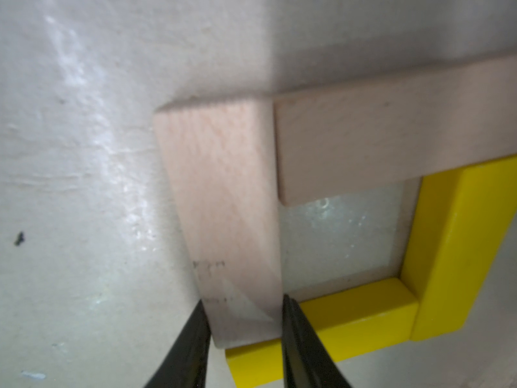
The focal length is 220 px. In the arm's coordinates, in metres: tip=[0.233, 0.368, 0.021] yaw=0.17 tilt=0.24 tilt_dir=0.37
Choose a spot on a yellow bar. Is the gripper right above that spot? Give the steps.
Yellow bar: pixel (469, 198)
Spot straight below the gripper: (248, 316)
Gap right in the picture ≈ 0.075 m
Gap up in the picture ≈ 0.053 m
Picture right, in the arm's axes = (cos(yaw), sin(yaw)) = (cos(0.17), sin(0.17)) = (0.986, 0.169)
Picture up, in the arm's axes = (-sin(yaw), cos(yaw)) = (-0.169, 0.986)
Move = gap right × picture right + gap up × picture up = 0.075 × (0.986, 0.169) + 0.053 × (-0.169, 0.986) = (0.065, 0.065) m
Goal = tip + move = (0.233, 0.368) + (0.065, 0.065) = (0.298, 0.433) m
Distance to move = √(0.065² + 0.065²) = 0.092 m
Lined up (within 0.02 m)? 0.092 ≥ 0.02, so no
